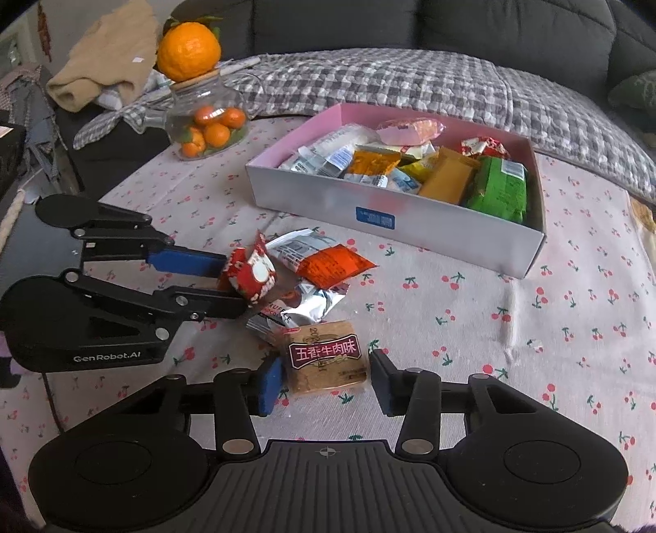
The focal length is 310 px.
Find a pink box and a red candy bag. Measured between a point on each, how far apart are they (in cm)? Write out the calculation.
Pink box: at (474, 238), depth ~ 19.4 cm
Red candy bag: at (251, 276), depth ~ 17.0 cm
Offset in the image plane ~ 14.8 cm
Depth offset = 19.4 - 17.0 = 2.4 cm
Straight-line distance = sqrt(offset in the image plane**2 + depth offset**2) = sqrt(14.8**2 + 2.4**2) = 15.0 cm
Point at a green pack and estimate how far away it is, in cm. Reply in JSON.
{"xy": [499, 182], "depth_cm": 20.4}
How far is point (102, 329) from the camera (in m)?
0.11
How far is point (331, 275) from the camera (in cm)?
19.4
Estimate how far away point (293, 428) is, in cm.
14.7
